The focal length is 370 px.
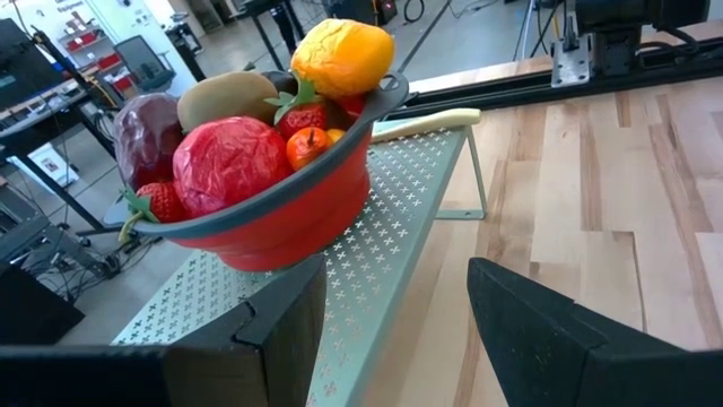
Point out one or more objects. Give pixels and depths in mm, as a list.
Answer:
- red bowl (296,209): 220 mm

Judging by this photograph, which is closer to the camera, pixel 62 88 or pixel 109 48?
pixel 62 88

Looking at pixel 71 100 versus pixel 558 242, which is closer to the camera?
pixel 558 242

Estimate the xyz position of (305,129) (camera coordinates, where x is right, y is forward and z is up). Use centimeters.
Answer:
(-3.6, 22.1, 4.7)

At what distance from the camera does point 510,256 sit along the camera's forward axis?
14.64 inches

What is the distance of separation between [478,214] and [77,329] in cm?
266.0

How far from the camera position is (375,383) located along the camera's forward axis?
322 mm

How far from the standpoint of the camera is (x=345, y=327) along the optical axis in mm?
211

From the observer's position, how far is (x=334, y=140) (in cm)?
22.5

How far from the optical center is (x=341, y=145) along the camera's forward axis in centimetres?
21.2

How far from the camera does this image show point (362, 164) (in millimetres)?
256

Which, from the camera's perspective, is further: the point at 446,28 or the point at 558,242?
the point at 446,28

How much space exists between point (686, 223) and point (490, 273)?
34.9 cm

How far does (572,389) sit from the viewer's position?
0.203 feet

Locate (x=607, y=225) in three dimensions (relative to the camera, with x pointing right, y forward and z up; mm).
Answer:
(238, 356, -19)

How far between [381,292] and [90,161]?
16.099ft

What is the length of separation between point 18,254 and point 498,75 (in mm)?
2873

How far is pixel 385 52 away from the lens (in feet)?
0.763
